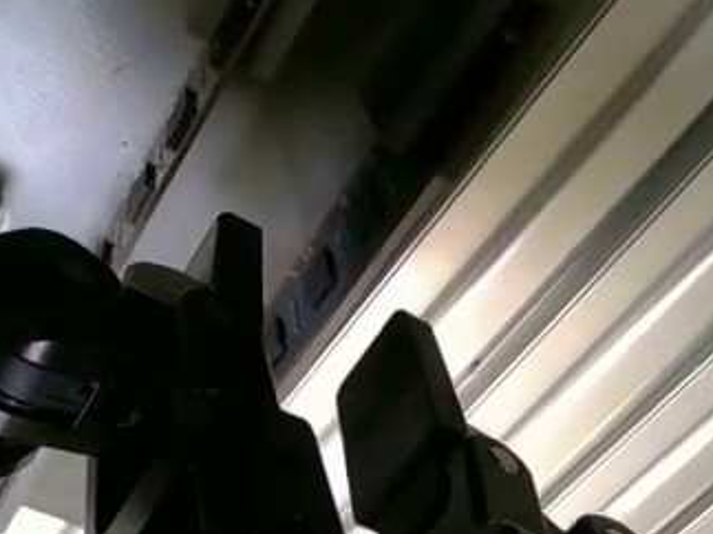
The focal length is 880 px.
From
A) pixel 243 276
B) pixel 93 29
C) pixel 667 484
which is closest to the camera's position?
pixel 243 276

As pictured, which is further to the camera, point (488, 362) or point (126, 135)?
point (488, 362)

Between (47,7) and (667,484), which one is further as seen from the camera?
(667,484)

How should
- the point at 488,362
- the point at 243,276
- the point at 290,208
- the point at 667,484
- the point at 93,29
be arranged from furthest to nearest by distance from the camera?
1. the point at 667,484
2. the point at 488,362
3. the point at 290,208
4. the point at 93,29
5. the point at 243,276

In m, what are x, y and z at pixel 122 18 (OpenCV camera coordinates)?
(-0.040, -0.042, 0.148)

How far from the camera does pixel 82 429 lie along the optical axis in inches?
3.96

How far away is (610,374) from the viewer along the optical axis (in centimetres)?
21.1

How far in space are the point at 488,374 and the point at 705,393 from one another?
2.19 inches

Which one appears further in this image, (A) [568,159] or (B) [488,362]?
(B) [488,362]

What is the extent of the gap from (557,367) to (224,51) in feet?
0.38

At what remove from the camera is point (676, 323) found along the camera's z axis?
0.21 m

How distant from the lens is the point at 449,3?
15.8 centimetres

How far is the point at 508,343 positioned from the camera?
0.664ft

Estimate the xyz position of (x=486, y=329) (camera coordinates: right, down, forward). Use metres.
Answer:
(0.029, 0.014, 0.200)

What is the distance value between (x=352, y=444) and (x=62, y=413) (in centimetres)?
5.7

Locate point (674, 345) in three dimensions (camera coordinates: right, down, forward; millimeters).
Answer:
(74, 19, 210)

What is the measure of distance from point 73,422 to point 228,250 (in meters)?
0.04

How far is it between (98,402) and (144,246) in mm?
70

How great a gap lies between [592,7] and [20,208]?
0.11m

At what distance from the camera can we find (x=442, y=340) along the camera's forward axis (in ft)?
0.66

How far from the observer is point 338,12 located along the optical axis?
15.5cm

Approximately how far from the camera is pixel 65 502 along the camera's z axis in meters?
0.20

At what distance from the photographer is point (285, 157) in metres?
0.17
